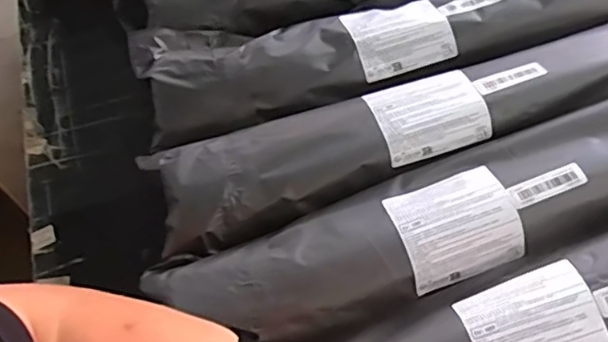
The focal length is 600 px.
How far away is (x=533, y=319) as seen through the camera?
44.5 centimetres

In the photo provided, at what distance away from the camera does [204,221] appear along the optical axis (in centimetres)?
52.5

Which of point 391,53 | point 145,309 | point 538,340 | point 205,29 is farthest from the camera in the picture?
point 205,29

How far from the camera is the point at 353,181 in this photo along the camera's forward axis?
1.750 feet

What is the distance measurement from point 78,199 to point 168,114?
13.5cm

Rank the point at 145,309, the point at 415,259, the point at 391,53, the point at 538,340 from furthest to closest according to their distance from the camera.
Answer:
the point at 391,53 → the point at 415,259 → the point at 538,340 → the point at 145,309

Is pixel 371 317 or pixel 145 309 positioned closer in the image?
pixel 145 309

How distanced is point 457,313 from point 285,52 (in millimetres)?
303

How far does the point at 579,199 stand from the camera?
50.7 cm

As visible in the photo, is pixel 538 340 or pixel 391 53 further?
pixel 391 53

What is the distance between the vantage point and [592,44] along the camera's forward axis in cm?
57.8

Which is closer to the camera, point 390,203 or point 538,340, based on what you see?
point 538,340

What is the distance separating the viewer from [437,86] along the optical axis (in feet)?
1.85

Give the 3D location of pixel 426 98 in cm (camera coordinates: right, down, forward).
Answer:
(11.4, -6.7, 55.3)

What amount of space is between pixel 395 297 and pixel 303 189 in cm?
12.0

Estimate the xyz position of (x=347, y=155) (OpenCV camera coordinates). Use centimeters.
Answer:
(3.9, -1.4, 53.4)

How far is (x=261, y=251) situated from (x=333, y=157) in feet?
0.34

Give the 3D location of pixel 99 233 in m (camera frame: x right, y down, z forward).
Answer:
(-0.207, 0.063, 0.622)

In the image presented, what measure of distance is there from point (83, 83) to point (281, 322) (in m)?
0.41

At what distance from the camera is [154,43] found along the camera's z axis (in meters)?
0.64

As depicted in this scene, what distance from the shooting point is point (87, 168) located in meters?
0.66

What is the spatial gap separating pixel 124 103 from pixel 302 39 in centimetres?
22.3

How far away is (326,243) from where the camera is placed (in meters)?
0.50
